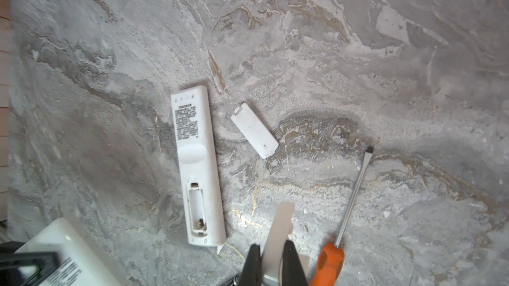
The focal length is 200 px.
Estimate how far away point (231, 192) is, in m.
0.243
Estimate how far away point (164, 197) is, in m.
0.280
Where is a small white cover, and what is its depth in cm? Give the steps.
Location: (255, 130)
Opposite edges: (236, 108), (272, 153)
Span in the image = √((272 − 236)² + (153 − 108)²) = 58 px
Actual span ≈ 6.2 cm
Distance from the camera = focal length × actual span ÷ span in the image = 200 × 6.2 ÷ 58 = 21.4 cm
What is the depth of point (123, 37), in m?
0.289
